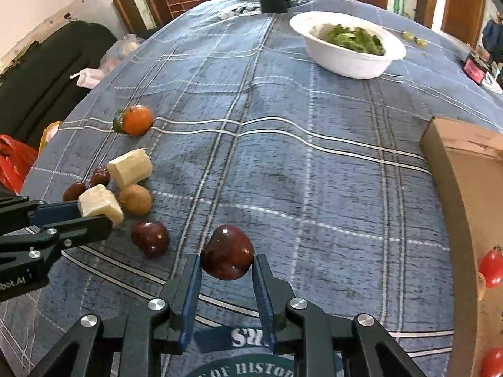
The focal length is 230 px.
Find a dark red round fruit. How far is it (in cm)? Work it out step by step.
Position in the image: (228, 253)
Edges: (213, 277), (243, 232)
Apparent span = √((243 - 213)² + (277 - 232)²) = 54 px
Real span ≈ 2.9 cm
Distance from the camera = focal length × real span / apparent span = 230 × 2.9 / 54 = 12.4 cm
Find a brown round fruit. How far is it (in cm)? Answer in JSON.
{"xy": [135, 199], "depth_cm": 17.5}
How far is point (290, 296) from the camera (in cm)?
8.6
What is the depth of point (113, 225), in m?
0.158
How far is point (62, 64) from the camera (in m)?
0.762
